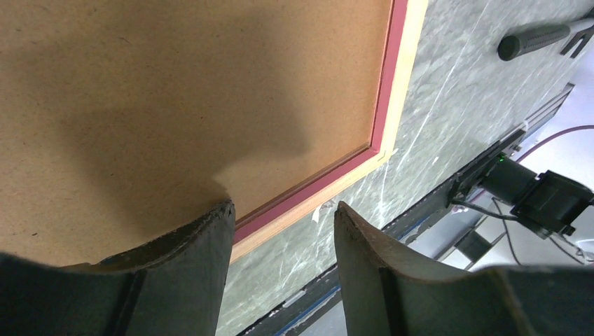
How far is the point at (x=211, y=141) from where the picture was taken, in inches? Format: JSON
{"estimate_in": 4.7}
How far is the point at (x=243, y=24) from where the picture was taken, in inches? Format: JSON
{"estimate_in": 4.0}
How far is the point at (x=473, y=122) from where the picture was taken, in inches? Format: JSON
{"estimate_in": 13.6}
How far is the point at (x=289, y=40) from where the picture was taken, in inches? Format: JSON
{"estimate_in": 4.6}
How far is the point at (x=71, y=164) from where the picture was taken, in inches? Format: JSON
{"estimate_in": 3.7}
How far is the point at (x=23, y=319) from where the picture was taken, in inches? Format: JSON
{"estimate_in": 1.5}
